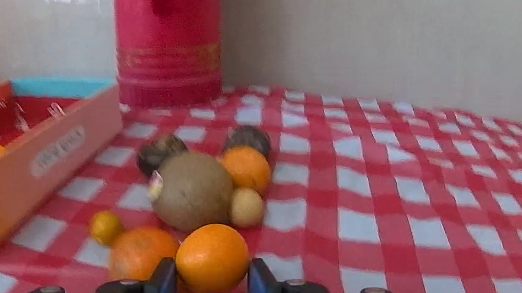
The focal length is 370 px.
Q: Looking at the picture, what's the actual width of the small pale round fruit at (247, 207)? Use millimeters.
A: 22 mm
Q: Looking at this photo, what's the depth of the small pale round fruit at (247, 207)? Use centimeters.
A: 23.2 cm
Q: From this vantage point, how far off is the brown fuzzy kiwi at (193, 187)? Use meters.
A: 0.221 m
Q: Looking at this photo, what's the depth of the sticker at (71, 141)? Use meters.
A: 0.293 m
